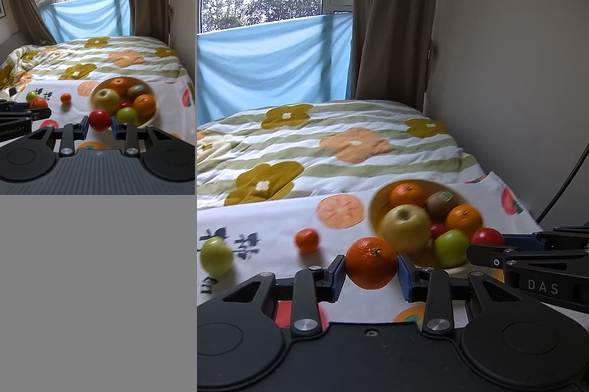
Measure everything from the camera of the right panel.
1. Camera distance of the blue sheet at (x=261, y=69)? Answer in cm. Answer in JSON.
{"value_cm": 113.5}
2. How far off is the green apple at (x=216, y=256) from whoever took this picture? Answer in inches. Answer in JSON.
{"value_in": 8.9}
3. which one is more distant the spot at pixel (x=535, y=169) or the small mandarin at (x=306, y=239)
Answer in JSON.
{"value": "spot at pixel (x=535, y=169)"}
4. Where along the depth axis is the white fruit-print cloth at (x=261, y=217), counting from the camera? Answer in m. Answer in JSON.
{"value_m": 0.339}
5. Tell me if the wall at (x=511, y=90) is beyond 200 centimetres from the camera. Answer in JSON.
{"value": false}
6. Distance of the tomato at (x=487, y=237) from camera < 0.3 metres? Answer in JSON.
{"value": true}
